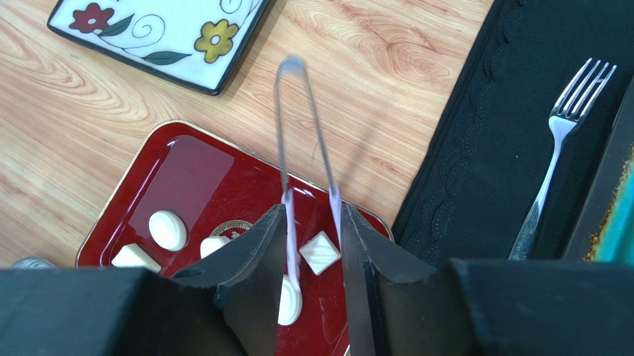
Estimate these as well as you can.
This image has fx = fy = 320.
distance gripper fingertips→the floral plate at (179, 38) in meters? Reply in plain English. 0.265 m away.
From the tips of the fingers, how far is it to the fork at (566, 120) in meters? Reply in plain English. approx 0.251 m
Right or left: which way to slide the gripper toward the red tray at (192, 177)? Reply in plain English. Confirmed: left.
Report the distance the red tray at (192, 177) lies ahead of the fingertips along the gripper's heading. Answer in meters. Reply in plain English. About 0.105 m, forward only.
